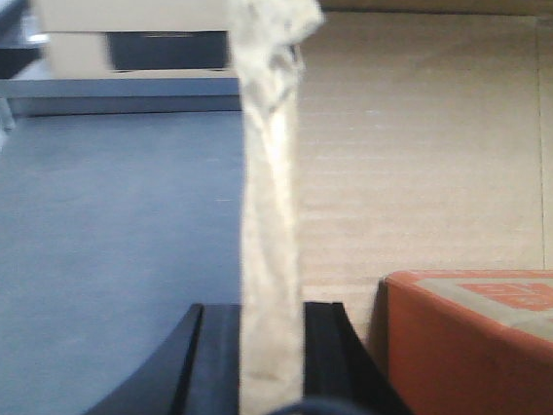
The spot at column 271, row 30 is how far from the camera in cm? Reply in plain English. The distance from the camera to the spot at column 271, row 30 is 7.6 centimeters.
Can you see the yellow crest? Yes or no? No.
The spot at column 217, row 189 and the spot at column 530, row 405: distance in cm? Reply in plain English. The straight-line distance between the spot at column 217, row 189 and the spot at column 530, row 405 is 67.7 centimeters.
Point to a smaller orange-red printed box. column 483, row 364
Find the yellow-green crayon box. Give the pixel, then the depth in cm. No yellow-green crayon box in view, so I can't say.
